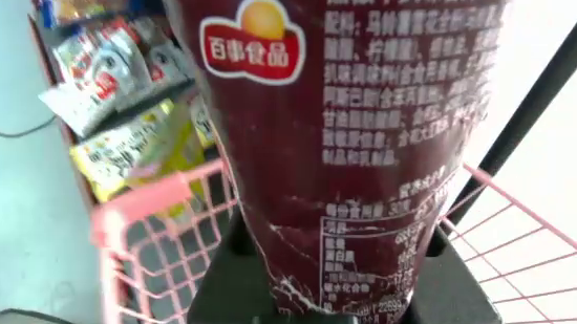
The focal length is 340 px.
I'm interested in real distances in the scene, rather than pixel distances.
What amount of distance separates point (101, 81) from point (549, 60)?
68.1cm

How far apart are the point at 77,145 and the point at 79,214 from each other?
0.59 metres

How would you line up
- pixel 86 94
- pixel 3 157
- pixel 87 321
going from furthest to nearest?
pixel 3 157, pixel 87 321, pixel 86 94

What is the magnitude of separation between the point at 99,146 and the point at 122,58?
19.1cm

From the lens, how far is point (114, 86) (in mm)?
634

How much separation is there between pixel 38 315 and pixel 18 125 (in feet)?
2.98

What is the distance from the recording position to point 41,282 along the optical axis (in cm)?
96.1

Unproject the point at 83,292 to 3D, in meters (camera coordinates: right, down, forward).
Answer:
(-0.552, 0.351, 0.929)

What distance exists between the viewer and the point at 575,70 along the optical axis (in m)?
0.34

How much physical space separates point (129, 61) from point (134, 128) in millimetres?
151

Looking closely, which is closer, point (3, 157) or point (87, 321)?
point (87, 321)

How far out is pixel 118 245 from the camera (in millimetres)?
279

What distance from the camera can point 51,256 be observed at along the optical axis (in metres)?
1.00

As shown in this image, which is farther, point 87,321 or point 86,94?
point 87,321

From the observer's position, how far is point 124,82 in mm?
640

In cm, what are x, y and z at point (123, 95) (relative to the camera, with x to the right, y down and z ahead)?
(-30.6, -12.2, 64.2)

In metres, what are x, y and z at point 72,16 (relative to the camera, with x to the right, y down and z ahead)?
(-0.517, -0.350, 0.834)

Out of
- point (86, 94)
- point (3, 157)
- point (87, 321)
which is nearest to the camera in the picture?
point (86, 94)

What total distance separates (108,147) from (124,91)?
0.399 ft

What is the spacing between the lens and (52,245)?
1020 millimetres

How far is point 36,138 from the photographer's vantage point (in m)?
1.26

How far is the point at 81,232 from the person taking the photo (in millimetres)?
1038
